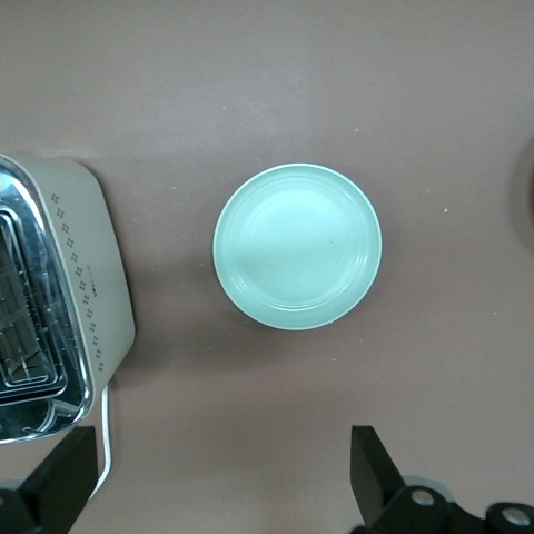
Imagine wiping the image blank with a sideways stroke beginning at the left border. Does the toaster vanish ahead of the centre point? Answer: yes
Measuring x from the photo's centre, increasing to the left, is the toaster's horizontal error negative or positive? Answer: positive
